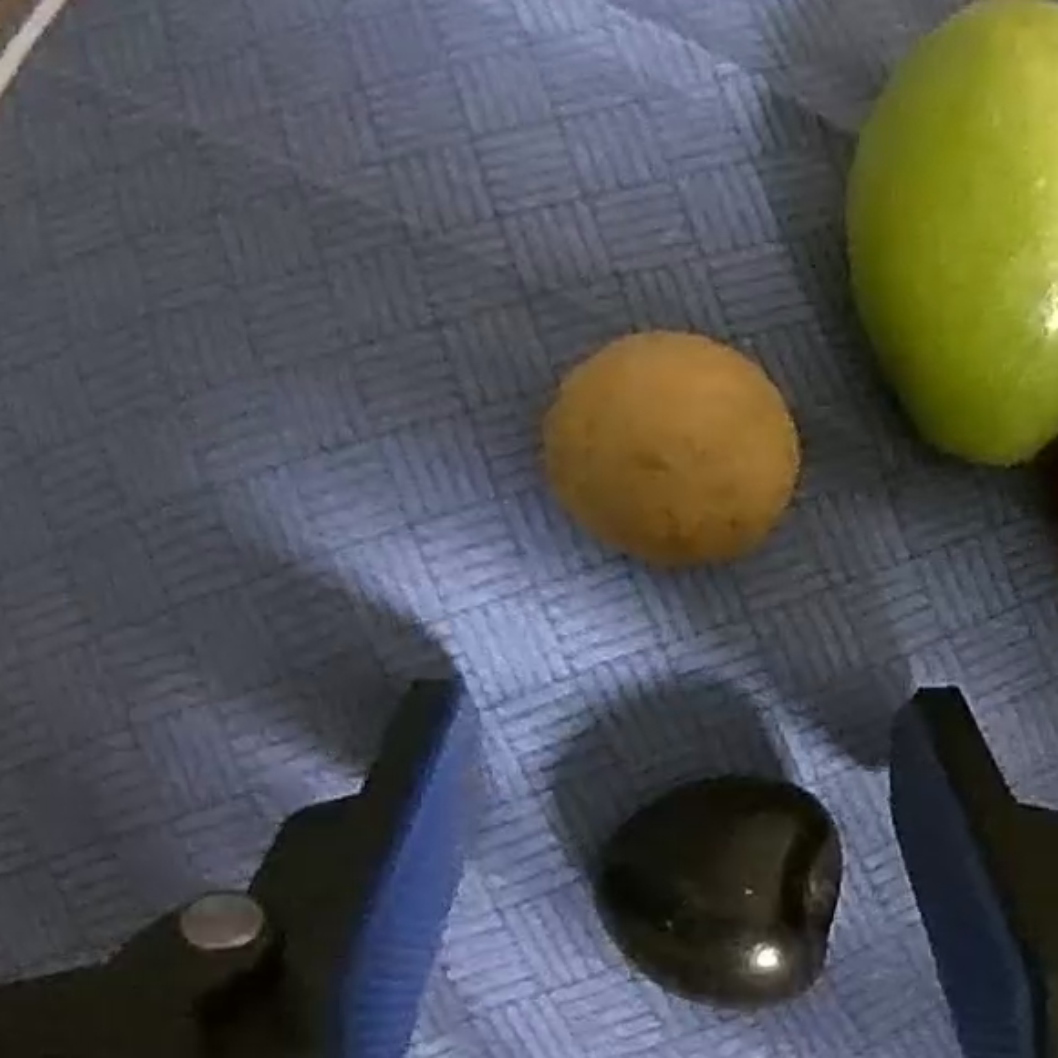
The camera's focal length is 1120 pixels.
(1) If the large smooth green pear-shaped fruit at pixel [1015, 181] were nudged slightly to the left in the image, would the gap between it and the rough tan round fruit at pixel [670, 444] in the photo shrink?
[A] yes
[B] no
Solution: [A] yes
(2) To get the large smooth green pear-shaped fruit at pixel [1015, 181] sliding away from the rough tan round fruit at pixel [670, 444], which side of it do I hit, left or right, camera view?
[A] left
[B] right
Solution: [A] left
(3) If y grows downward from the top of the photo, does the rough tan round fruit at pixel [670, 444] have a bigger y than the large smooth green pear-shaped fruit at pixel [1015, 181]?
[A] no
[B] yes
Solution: [B] yes
